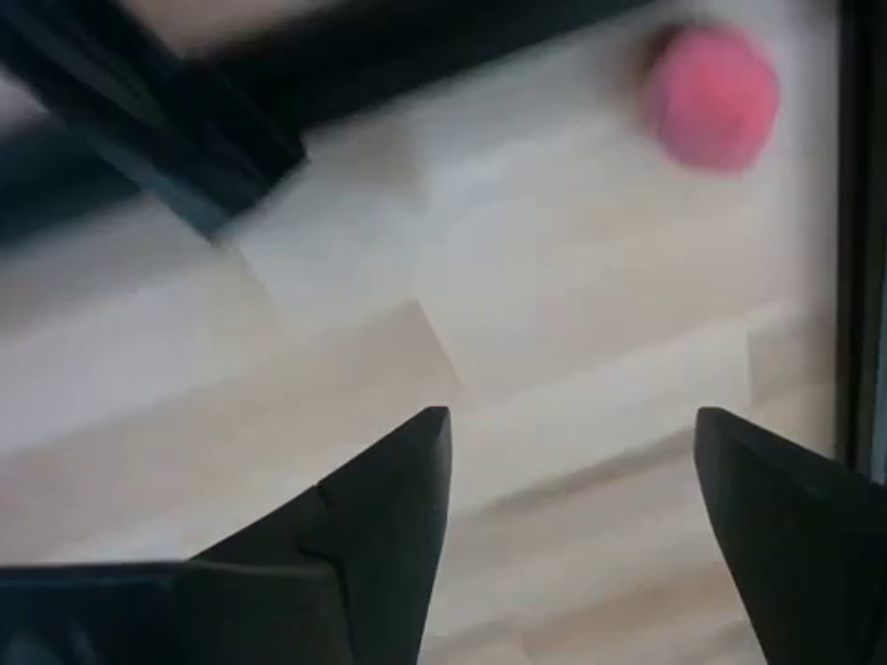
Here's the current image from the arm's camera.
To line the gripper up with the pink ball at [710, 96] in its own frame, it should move 0.026 m to the right and 0.058 m up.
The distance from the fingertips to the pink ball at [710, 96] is 0.073 m.
